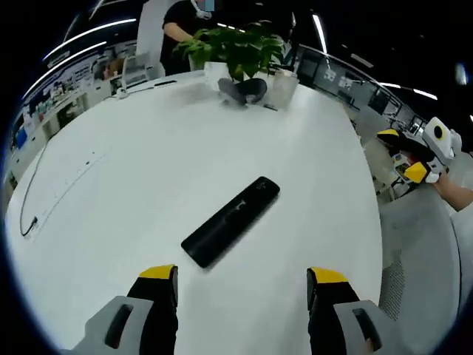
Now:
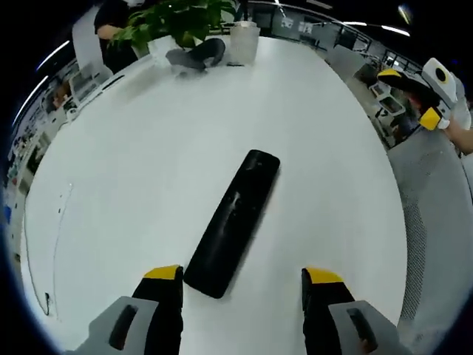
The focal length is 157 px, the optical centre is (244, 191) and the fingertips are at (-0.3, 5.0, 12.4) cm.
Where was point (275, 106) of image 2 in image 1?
[291, 150]
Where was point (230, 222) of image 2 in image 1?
[231, 216]
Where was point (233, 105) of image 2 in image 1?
[259, 140]
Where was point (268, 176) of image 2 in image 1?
[268, 195]
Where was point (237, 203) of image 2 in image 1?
[240, 206]
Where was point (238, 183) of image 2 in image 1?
[245, 194]
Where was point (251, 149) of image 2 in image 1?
[261, 175]
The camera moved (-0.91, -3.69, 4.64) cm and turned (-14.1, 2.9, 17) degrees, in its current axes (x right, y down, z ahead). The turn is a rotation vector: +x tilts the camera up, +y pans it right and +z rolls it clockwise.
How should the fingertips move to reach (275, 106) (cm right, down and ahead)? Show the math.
Same point in image 1: (291, 150)
Lens distortion: too large to triangulate
Depth by eye ≈ 23.9 cm
Right of the camera ≈ 5.3 cm
Down from the camera ≈ -14.6 cm
Offset = (right, down, depth) − fingertips = (5.3, -14.6, 23.9) − (-0.3, 5.0, 12.4) = (5.6, -19.6, 11.5) cm
Is that point where the fingertips would close? no
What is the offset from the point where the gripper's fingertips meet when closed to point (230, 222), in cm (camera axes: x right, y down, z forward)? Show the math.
Same point in image 1: (231, 216)
Lens distortion: small
Corrected for the turn = (231, 216) rotated by (14.1, -2.9, -17) degrees = (225, 182)
Disparity in y = 182 − 222 = -40 px
Pixels from centre = 182 − 191 = -9 px
Depth = (focal length × move down − pixels from centre × move ahead) ÷ disparity = (157 × (-3.69) − (-9) × 4.64) ÷ (-40) = (-579.33 − (-41.76)) ÷ (-40) = -537.57 ÷ (-40) = 13.4 cm
Right of the camera = (x − centre x) × depth ÷ focal length = (230 − 244) × 13.4 ÷ 157 = -1.2 cm
Down from the camera = (y − centre y) × depth ÷ focal length = (222 − 191) × 13.4 ÷ 157 = 2.6 cm
Offset = (right, down, depth) − fingertips = (-1.2, 2.6, 13.4) − (-0.3, 5.0, 12.4) = (-0.9, -2.4, 1.0) cm
Is that point where the fingertips would close? no
